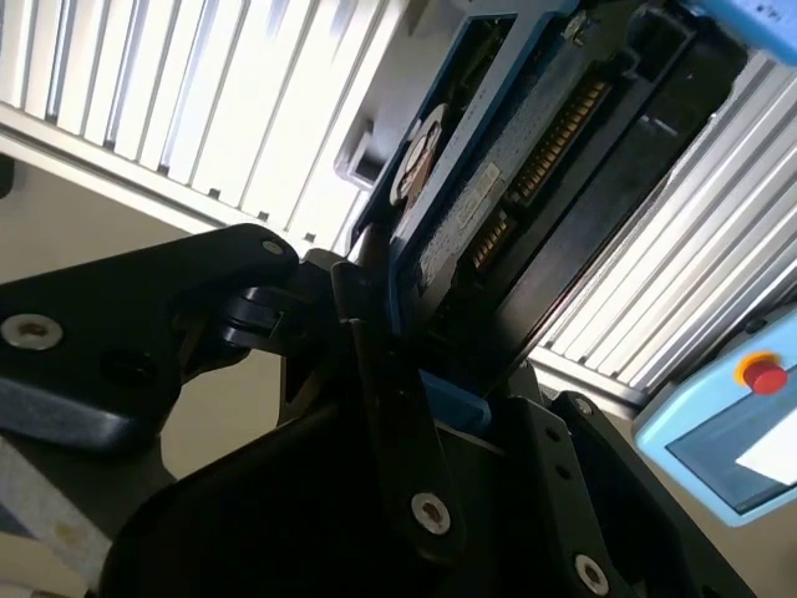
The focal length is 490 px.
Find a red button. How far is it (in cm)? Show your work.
Position in the image: (765, 376)
Edges: (765, 360), (765, 394)
Size in the image = 394 - 360 = 34 px
True size: about 2.8 cm
Depth = focal length * true size / size in the image = 490 * 2.8 / 34 = 40.4 cm
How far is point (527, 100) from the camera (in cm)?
10.5
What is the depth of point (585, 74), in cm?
8.9
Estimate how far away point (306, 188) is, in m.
0.381
